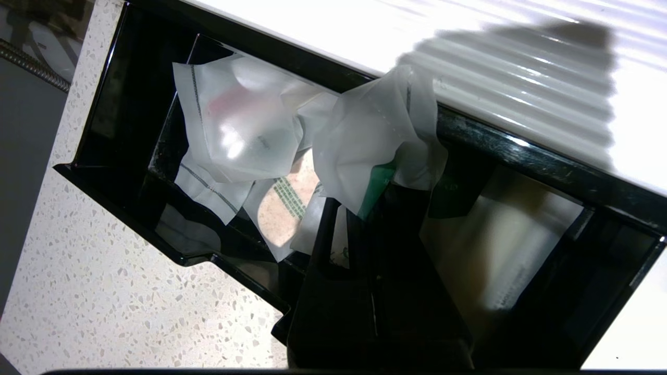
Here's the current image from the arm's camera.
additional distance pixel [59, 76] beyond the packets at pixel [250, 141] (cm)	43.5
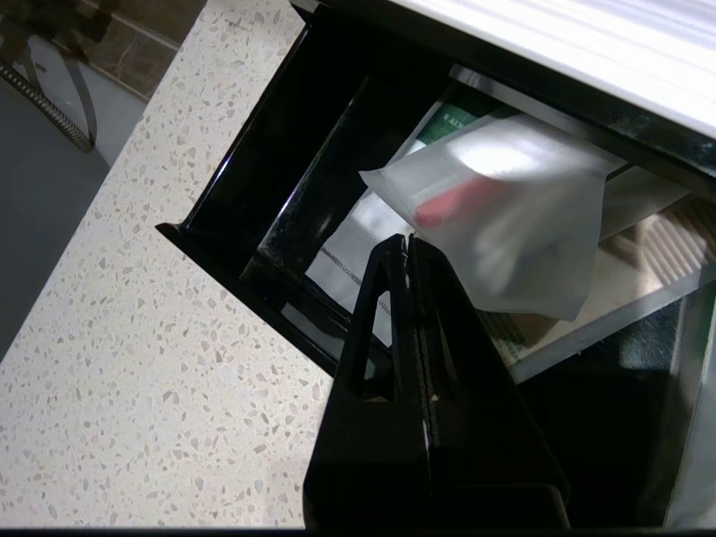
additional distance pixel [195, 216] beyond pixel [616, 160] (cm)	3.2
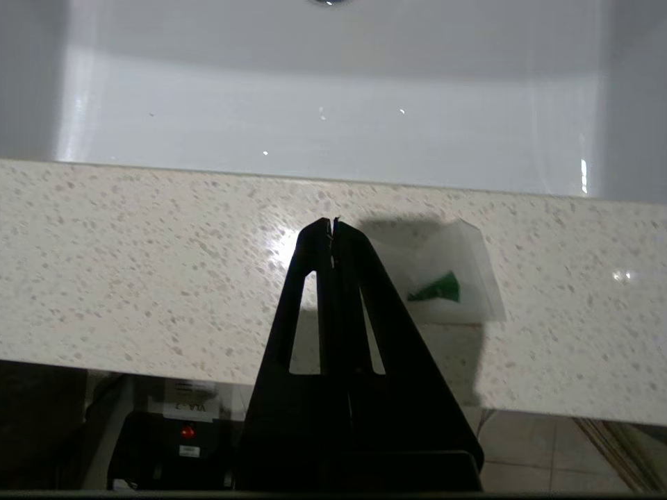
additional distance pixel [394, 173] beyond pixel [630, 234] (cm)	12.4
